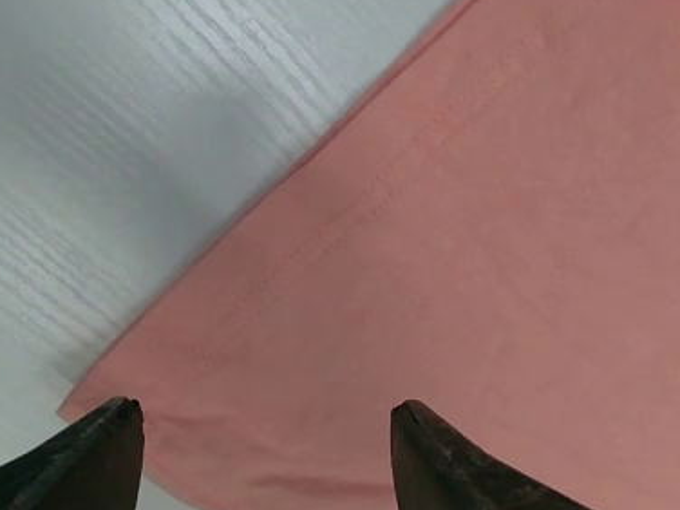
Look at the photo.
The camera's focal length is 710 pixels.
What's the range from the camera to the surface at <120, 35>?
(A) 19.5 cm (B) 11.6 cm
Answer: A
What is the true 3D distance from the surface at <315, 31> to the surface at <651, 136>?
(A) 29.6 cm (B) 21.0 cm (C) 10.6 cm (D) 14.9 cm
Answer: C
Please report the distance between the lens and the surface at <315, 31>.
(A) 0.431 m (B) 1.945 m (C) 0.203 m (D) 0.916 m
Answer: C
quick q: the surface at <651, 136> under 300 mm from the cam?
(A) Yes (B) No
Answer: A
